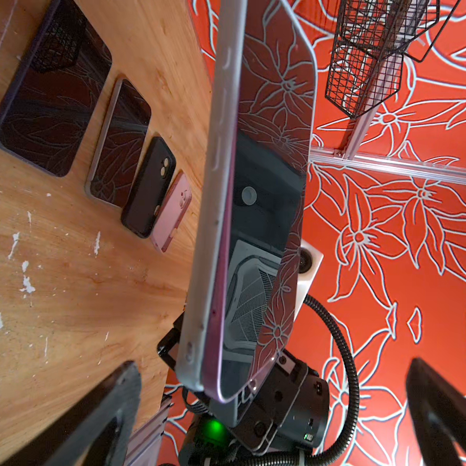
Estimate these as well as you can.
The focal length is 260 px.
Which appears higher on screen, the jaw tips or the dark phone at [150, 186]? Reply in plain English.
In the photo, the dark phone at [150, 186] appears higher than the jaw tips.
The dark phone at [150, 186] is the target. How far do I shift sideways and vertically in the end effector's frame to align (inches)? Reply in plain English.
Shift 7.4 inches to the left and 2.1 inches down.
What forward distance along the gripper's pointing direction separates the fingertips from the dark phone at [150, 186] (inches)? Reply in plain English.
Roughly 13.7 inches ahead of the tips.
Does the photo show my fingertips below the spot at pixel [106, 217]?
Yes.
